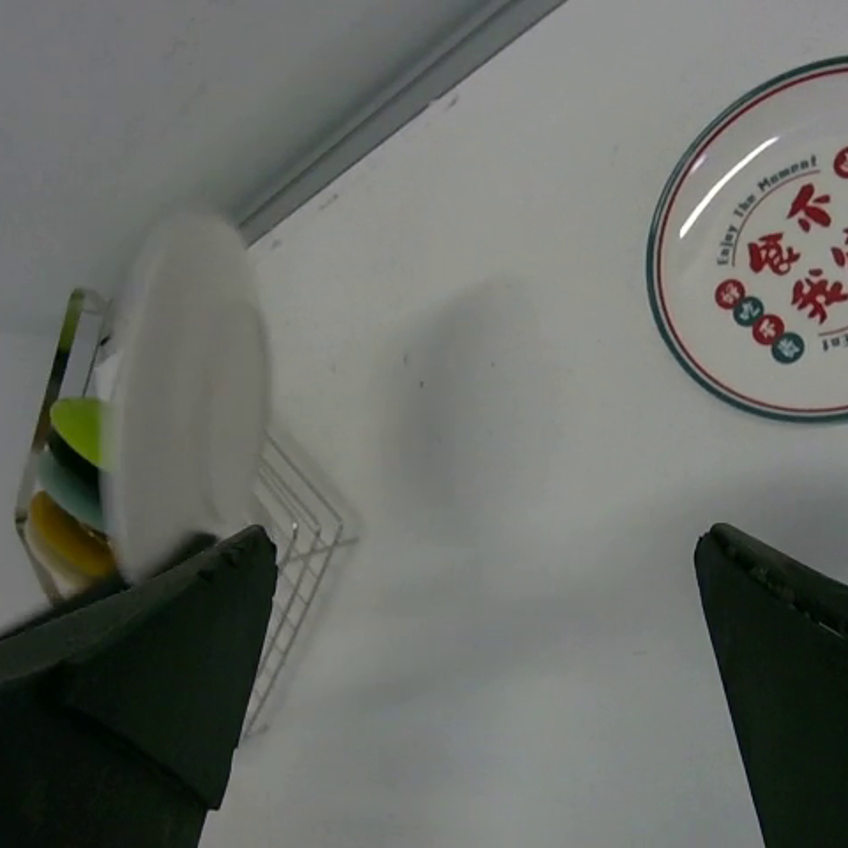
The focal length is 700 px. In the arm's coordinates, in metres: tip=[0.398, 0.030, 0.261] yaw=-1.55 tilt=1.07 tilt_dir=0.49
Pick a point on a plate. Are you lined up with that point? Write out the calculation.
Plate: pixel (847, 228)
Going straight down, the gripper lands at: (825, 492)
Gap right in the image: about 0.020 m
Gap up in the image: about 0.130 m
Image right, in the arm's axes = (cos(yaw), sin(yaw)) = (cos(-1.55), sin(-1.55)) = (0.021, -1.000)
Image up, in the arm's axes = (-sin(yaw), cos(yaw)) = (1.000, 0.021)
Move = gap right * image right + gap up * image up = 0.020 * (0.021, -1.000) + 0.130 * (1.000, 0.021) = (0.130, -0.017) m
Target = tip + move = (0.398, 0.030) + (0.130, -0.017) = (0.528, 0.013) m
Distance to move = sqrt(0.130^2 + (-0.017)^2) = 0.131 m
Lined up (within 0.02 m)? 0.131 >= 0.02, so no
